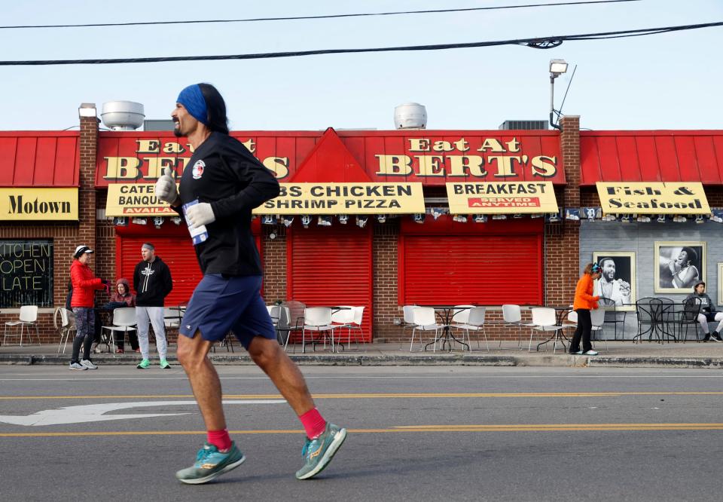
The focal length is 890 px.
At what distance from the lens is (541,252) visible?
20.3 m

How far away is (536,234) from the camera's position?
66.8ft

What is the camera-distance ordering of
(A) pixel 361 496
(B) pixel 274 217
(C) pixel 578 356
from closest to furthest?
1. (A) pixel 361 496
2. (C) pixel 578 356
3. (B) pixel 274 217

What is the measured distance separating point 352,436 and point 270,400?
2.37 metres

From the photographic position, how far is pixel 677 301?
66.9 ft

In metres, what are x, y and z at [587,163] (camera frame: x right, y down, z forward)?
(5.18, -2.02, 20.42)

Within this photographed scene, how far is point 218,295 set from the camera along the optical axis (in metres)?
5.02

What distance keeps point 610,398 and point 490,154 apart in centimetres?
1197

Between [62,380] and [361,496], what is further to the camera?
[62,380]

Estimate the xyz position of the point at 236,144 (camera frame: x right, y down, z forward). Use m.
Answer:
(-0.75, -0.64, 5.32)

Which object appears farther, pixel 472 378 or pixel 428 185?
pixel 428 185

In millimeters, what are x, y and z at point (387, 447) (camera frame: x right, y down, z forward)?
(183, 1385, 6277)

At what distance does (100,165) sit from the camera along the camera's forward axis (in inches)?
795

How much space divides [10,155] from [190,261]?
4.70 meters

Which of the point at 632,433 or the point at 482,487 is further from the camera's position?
the point at 632,433

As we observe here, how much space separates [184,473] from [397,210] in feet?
47.3

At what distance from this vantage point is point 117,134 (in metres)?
20.5

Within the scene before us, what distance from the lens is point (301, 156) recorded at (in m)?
20.5

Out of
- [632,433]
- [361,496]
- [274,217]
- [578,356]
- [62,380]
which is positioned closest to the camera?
[361,496]

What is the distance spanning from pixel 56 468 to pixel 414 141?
15.9 metres

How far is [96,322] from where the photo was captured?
57.8ft

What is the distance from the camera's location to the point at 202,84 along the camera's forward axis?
534cm

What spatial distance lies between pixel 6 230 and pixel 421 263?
9.36 meters
